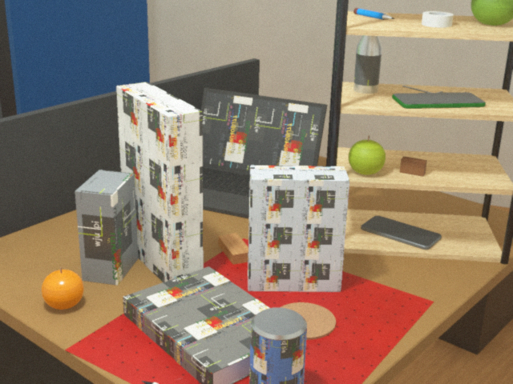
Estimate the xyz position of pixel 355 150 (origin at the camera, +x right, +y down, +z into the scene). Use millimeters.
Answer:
(180, -75, 1319)

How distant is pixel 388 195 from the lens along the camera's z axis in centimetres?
162.9

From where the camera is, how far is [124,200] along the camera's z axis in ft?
4.034

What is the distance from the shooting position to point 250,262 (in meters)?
1.211

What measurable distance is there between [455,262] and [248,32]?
2652 millimetres

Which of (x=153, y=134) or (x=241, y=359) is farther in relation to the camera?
(x=153, y=134)

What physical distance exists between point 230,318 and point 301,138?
2.128 ft

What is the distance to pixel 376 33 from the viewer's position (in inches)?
47.47

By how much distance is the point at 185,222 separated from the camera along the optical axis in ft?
3.895

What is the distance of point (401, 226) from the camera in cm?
144.4

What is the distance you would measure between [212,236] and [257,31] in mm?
2522

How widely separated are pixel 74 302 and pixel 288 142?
2.246 ft

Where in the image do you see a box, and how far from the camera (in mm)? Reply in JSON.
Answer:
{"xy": [107, 226], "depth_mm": 1199}

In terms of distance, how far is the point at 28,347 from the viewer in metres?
1.576

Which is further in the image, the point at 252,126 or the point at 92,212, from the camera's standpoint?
the point at 252,126

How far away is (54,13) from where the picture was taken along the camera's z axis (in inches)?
112.06

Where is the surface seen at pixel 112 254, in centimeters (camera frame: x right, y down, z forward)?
(-24.2, 10.6, 121.8)

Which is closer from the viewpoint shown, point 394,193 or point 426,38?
point 394,193
